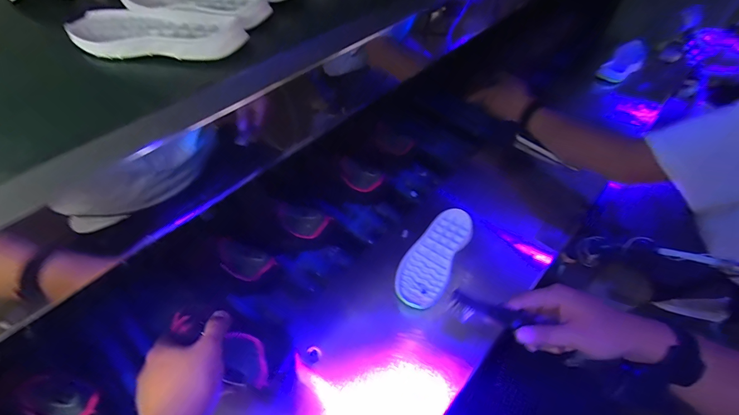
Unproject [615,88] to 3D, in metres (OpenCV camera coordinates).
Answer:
(0.643, -0.312, 0.904)

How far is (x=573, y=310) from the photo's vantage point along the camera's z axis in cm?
38.8

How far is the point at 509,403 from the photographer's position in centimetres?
56.9

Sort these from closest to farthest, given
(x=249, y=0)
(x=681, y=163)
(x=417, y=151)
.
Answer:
1. (x=249, y=0)
2. (x=681, y=163)
3. (x=417, y=151)

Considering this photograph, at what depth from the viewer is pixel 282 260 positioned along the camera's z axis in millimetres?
610

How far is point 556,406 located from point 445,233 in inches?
12.60

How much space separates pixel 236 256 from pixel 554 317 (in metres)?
0.465

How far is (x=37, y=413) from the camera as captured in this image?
1.437 ft

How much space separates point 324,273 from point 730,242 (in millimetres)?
666

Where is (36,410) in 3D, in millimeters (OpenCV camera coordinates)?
(-421, 257, 437)

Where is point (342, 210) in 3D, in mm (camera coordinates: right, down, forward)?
(-58, 5, 739)

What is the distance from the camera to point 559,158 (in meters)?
0.742

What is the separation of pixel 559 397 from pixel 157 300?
65.9cm

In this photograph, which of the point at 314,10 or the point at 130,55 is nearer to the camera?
the point at 130,55

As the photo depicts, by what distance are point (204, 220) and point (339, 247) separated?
237 millimetres

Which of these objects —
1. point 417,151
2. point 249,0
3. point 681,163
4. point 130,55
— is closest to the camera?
point 130,55

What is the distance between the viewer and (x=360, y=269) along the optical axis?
654mm

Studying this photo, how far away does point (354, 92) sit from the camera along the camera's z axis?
1.045m

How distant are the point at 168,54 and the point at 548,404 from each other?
70.8 cm

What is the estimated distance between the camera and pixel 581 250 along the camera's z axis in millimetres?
562

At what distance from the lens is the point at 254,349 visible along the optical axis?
1.290 ft

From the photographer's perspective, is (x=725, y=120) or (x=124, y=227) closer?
(x=725, y=120)

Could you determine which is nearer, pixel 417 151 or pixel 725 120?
pixel 725 120
